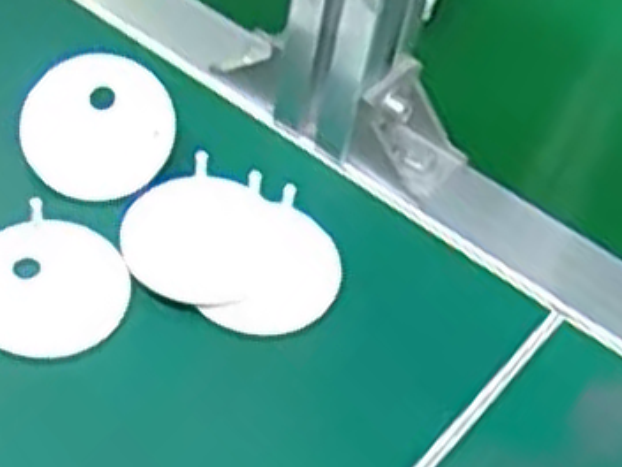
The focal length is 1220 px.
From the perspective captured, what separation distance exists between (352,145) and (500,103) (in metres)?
0.531

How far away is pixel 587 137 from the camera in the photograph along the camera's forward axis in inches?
40.99

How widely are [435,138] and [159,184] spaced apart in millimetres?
119

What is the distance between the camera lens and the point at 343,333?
0.471m

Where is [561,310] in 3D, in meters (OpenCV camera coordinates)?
(0.095, 0.030, 0.485)

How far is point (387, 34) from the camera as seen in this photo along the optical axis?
18.66 inches

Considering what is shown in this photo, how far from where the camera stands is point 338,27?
0.476 m

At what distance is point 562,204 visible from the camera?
42.13 inches

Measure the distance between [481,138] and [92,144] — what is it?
0.591 meters

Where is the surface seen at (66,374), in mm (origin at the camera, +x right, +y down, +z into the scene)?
(-93, 53, 456)

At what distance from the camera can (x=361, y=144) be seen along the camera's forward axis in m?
0.510

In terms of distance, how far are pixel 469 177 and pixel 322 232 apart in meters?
0.078

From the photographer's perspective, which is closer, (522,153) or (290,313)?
(290,313)

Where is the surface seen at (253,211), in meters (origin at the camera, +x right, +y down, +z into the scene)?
(-0.022, -0.009, 0.477)

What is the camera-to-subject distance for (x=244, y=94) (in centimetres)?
53.5

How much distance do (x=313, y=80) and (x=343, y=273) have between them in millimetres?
80

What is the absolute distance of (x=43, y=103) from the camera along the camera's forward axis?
19.30 inches

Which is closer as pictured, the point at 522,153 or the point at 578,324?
the point at 578,324

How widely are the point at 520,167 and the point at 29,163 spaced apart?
0.638m

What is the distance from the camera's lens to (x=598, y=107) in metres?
1.033
